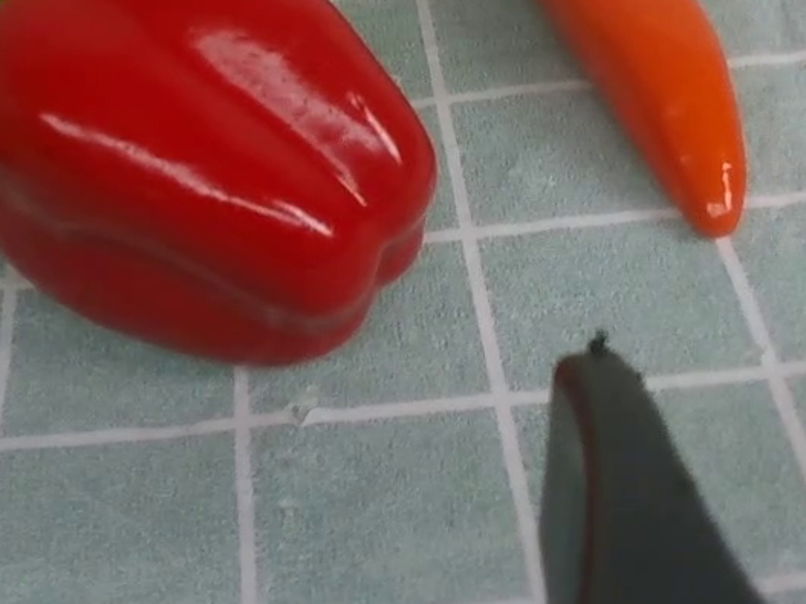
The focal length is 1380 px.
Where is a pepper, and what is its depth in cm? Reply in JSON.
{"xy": [191, 144], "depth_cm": 23.8}
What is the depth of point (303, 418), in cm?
25.8
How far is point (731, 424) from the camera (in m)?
0.24
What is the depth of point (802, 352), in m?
0.25
